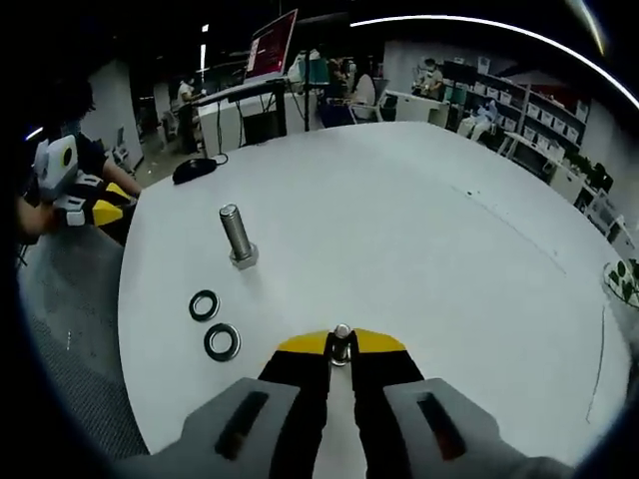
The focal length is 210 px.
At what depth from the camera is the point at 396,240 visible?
241 millimetres

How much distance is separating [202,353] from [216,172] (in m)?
0.38

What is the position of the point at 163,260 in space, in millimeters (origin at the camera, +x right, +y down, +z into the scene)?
(-222, 30, 211)

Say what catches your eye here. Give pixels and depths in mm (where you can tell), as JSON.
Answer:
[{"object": "large threaded stud", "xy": [238, 237], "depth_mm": 188}, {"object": "small metal bolt", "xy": [341, 345]}, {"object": "washers", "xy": [204, 304], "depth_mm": 172}, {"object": "black mouse", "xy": [196, 170], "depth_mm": 375}]

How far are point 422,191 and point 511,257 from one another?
18.5 cm

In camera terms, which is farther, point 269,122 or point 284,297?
point 269,122

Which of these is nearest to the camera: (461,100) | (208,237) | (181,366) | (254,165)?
(181,366)

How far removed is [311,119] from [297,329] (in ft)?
8.20

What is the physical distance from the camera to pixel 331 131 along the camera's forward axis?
0.60 m

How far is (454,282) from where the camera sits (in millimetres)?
194

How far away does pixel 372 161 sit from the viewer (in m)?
0.42

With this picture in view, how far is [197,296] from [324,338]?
0.16 metres

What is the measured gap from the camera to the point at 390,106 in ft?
10.10

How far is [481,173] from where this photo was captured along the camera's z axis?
0.42 m

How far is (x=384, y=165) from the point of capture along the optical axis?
15.90 inches

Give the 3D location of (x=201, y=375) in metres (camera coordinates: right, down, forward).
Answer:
(-0.109, 0.115, 0.122)

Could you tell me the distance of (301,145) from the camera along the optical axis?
49.4cm

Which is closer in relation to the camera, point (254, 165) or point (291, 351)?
point (291, 351)
